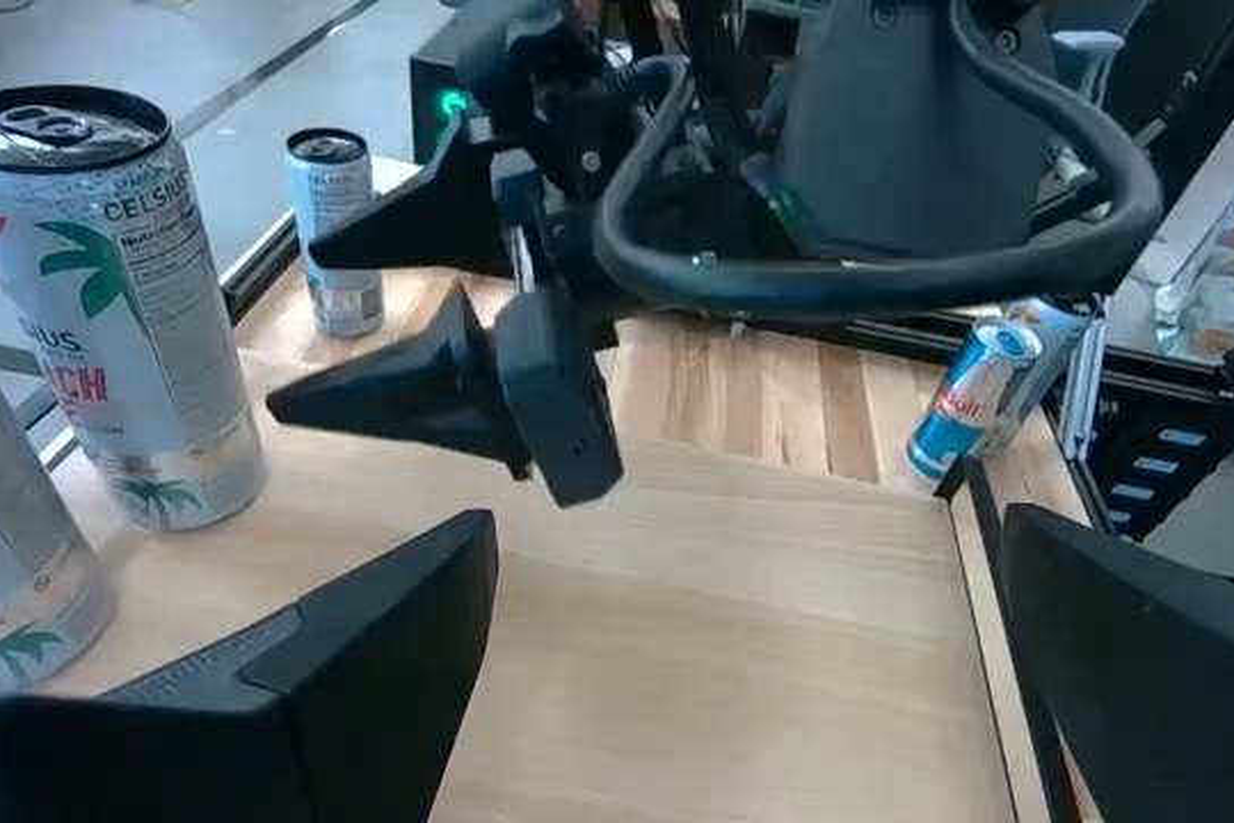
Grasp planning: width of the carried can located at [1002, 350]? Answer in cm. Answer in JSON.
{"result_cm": 4.8}
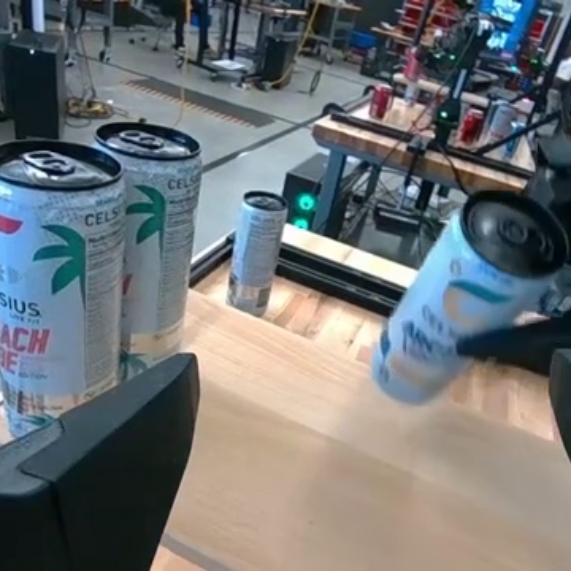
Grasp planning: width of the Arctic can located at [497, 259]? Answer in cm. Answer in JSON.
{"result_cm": 5.5}
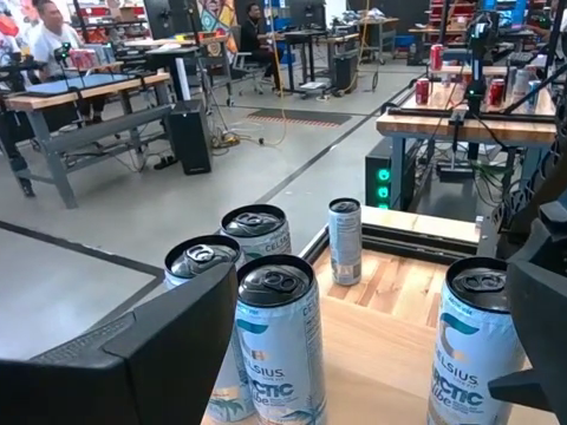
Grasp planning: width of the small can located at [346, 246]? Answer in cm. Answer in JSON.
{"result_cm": 5.7}
